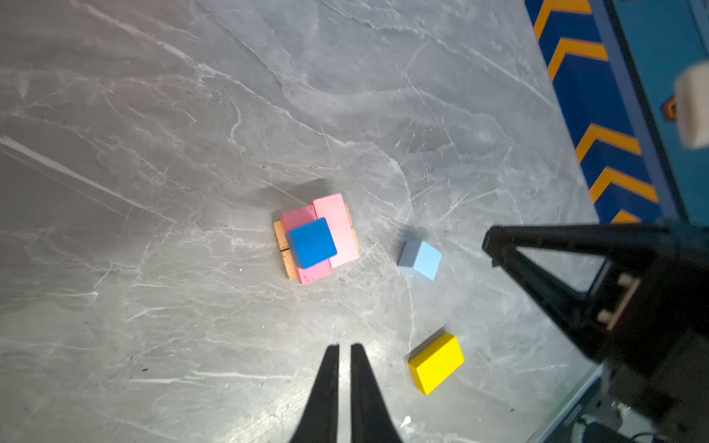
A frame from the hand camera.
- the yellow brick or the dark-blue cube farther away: the yellow brick
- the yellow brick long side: 6.4 centimetres
